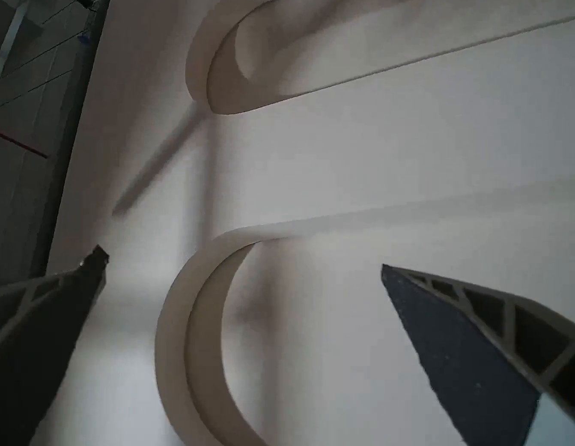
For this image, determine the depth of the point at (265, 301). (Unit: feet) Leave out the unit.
5.3
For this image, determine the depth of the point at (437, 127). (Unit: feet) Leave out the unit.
4.2
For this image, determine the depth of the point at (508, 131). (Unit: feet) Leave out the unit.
3.9
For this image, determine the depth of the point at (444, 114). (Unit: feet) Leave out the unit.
4.2
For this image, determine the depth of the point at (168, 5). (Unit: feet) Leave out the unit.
7.1
